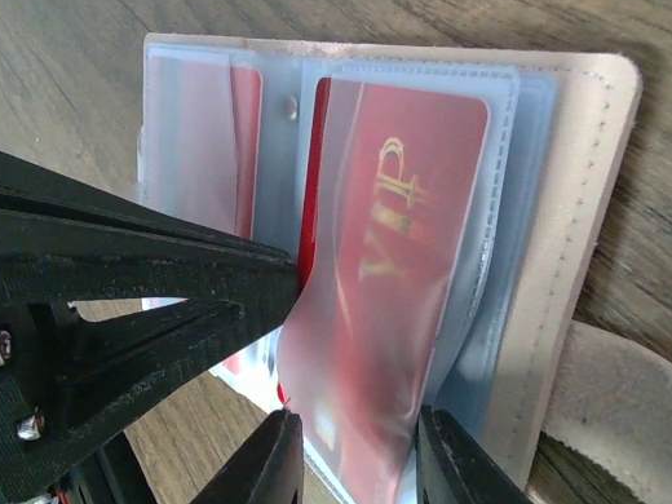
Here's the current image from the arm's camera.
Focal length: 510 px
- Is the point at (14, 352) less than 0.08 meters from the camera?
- No
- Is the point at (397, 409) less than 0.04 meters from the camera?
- No
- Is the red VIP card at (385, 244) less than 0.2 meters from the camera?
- Yes
